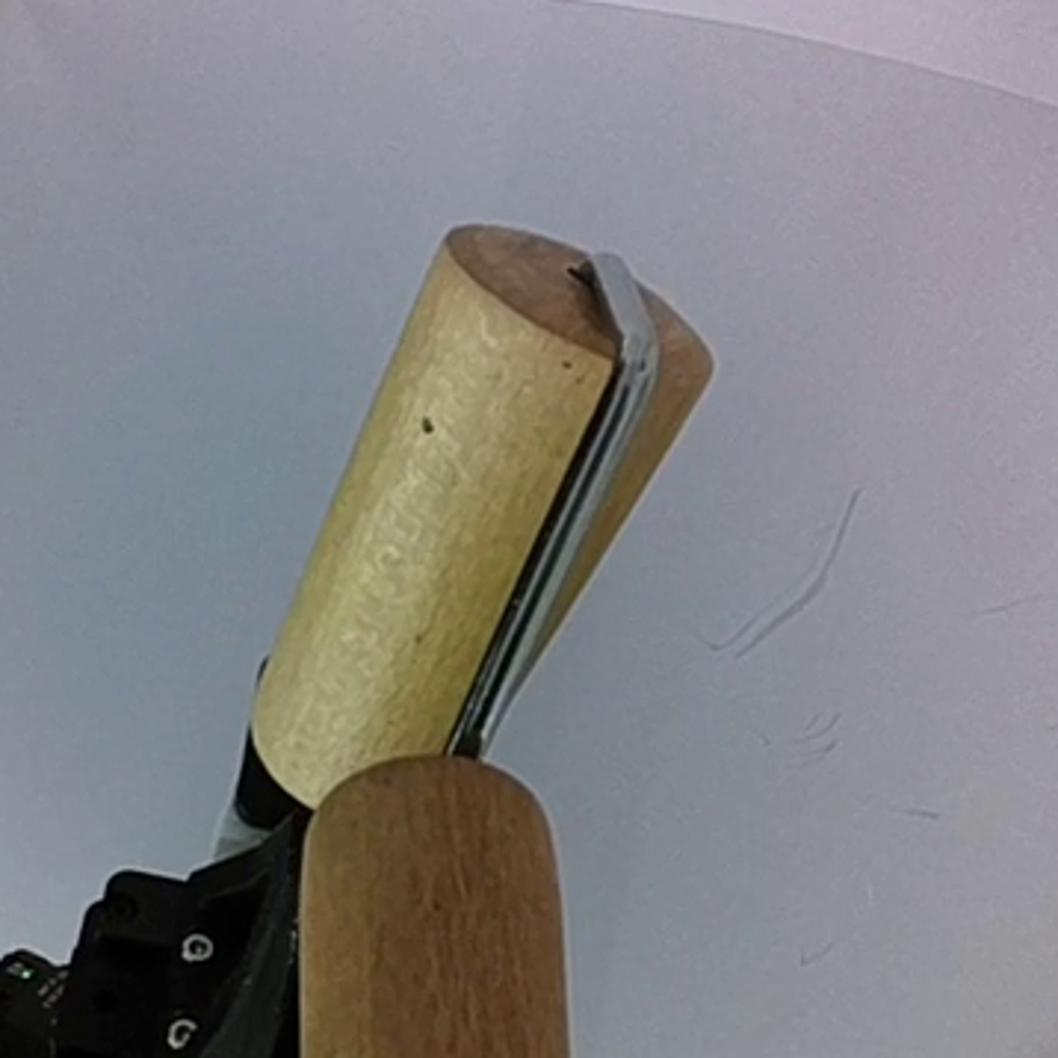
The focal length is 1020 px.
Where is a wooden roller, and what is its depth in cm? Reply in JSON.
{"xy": [495, 379], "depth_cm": 12.6}
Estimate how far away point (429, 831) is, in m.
0.097
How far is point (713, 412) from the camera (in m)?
0.542
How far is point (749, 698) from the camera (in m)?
0.520
